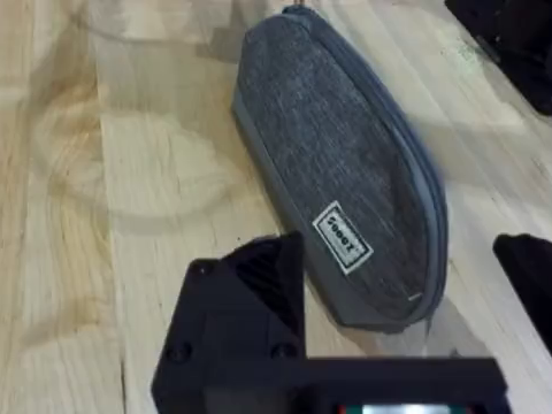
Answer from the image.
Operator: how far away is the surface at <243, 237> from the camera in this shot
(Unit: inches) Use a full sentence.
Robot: From the viewpoint of this photo, the surface at <243, 237> is 10.7 inches away.
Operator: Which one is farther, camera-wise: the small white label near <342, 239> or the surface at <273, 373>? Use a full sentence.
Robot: Seen from the camera, of the small white label near <342, 239> and the surface at <273, 373> the further one is the small white label near <342, 239>.
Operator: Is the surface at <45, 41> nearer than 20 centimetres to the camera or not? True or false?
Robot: False
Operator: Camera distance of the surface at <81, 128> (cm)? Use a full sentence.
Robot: From where the picture was taken, the surface at <81, 128> is about 31.2 centimetres away.
